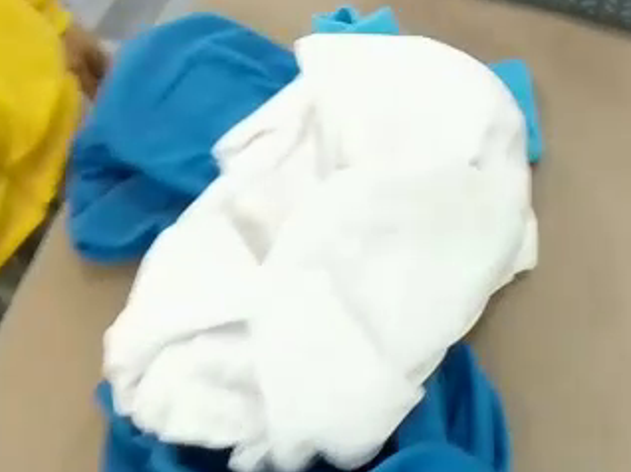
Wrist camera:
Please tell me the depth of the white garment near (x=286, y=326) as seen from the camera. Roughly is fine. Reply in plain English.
The range from the camera to the white garment near (x=286, y=326) is 33 centimeters.
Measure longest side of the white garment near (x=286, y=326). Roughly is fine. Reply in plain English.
The real-world length of the white garment near (x=286, y=326) comes to approximately 27 centimeters.
